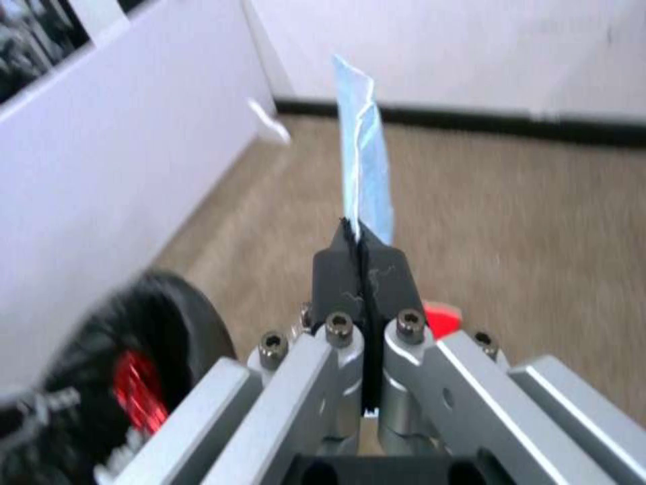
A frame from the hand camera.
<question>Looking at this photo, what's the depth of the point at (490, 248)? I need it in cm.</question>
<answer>67.9cm</answer>
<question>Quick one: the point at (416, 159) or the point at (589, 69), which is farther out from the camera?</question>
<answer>the point at (416, 159)</answer>
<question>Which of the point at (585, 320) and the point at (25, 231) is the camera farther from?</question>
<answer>the point at (25, 231)</answer>
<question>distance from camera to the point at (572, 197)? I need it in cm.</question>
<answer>68.5cm</answer>
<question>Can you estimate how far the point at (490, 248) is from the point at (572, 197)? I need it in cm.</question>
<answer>19.5cm</answer>
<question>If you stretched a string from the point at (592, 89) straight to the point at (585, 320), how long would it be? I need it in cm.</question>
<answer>35.3cm</answer>
